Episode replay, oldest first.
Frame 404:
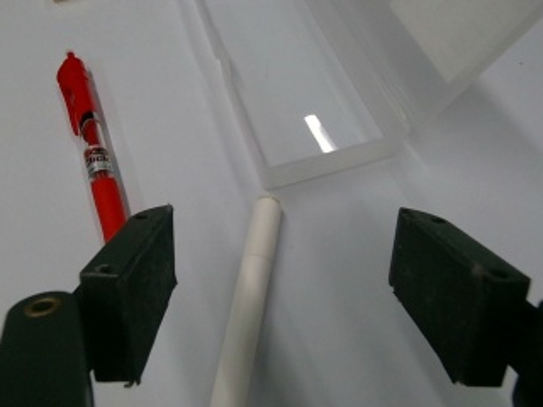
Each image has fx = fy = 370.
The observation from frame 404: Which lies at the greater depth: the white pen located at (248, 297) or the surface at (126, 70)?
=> The surface at (126, 70).
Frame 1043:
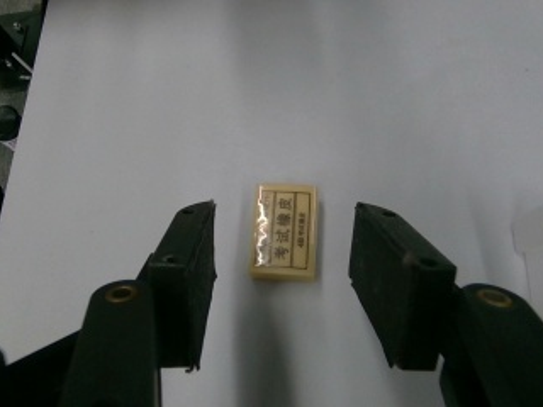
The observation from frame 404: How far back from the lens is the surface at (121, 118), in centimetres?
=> Around 19.4 cm.
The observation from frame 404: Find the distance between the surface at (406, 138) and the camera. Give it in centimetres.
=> Around 19.0 cm.
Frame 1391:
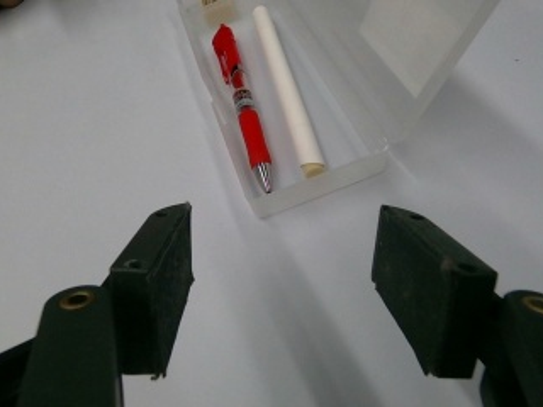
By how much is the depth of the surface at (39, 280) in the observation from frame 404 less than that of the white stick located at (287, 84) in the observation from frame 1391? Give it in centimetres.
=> 6.4 cm.
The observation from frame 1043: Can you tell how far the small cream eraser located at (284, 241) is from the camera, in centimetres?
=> Around 12.6 cm.
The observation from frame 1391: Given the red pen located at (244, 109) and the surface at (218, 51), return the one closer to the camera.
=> The red pen located at (244, 109).
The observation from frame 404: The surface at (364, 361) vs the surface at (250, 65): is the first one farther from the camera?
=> No.
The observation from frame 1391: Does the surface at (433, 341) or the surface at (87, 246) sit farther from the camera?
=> The surface at (87, 246).
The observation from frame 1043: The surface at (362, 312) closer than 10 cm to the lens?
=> No.
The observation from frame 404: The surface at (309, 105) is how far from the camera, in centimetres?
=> Around 19.9 cm.
